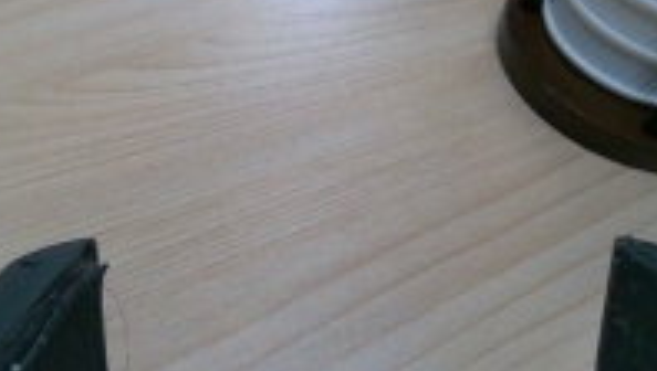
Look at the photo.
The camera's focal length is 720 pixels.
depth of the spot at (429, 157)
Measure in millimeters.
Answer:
It's 229 millimeters away.
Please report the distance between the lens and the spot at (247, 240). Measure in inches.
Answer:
7.9 inches.
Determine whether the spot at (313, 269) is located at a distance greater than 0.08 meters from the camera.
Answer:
Yes
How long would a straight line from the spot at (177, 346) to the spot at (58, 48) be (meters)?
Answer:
They're about 0.119 meters apart.
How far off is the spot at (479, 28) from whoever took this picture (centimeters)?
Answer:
27.1 centimeters from the camera.
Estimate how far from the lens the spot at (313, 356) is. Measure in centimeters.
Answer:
About 18.2 centimeters from the camera.
